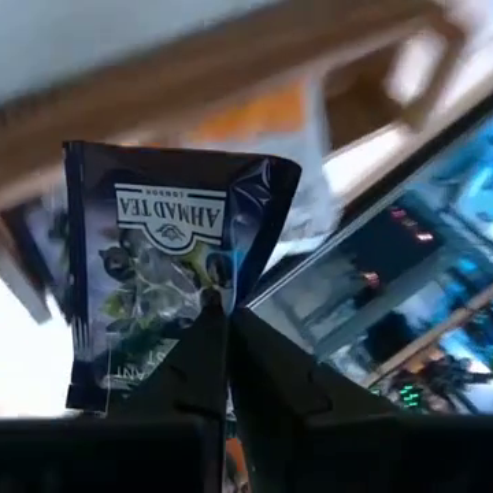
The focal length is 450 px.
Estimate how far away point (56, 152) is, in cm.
16.3
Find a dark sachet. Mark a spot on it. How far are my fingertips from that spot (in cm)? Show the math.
Where the fingertips would meet: at (232, 324), depth ≈ 10.9 cm
Dark sachet: at (177, 211), depth ≈ 10.9 cm
Forward = object depth - fingertip depth = 10.9 - 10.9 = 0.0 cm
Right of the fingertips ≈ -1.4 cm
Down from the fingertips ≈ -2.8 cm
Straight-line distance = √(forward² + right² + down²) = √(0.0² + (-1.4)² + (-2.8)²) = 3.1 cm
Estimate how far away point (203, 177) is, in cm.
10.6
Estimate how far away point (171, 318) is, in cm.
11.5
